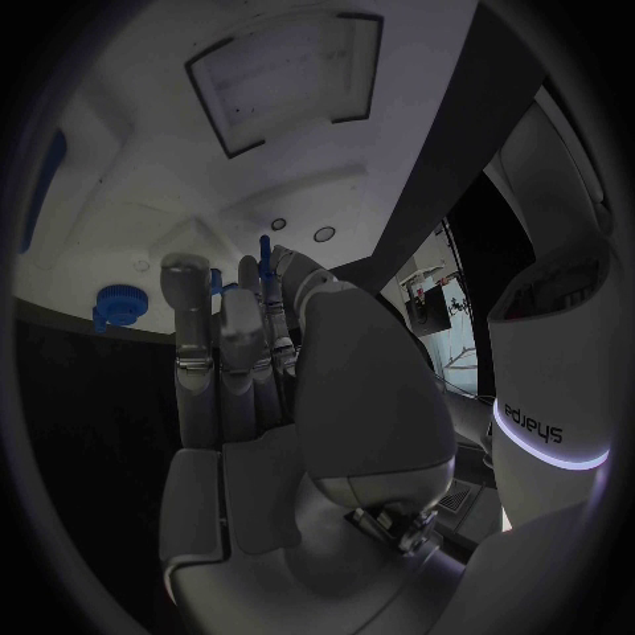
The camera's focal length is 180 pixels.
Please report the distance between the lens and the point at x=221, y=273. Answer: 17.1 centimetres.
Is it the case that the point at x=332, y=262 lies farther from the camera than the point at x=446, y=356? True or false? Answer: False.
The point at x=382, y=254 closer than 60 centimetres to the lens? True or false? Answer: True.
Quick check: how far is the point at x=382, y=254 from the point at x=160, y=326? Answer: 38.8 centimetres.
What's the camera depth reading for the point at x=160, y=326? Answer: 23.4 centimetres.
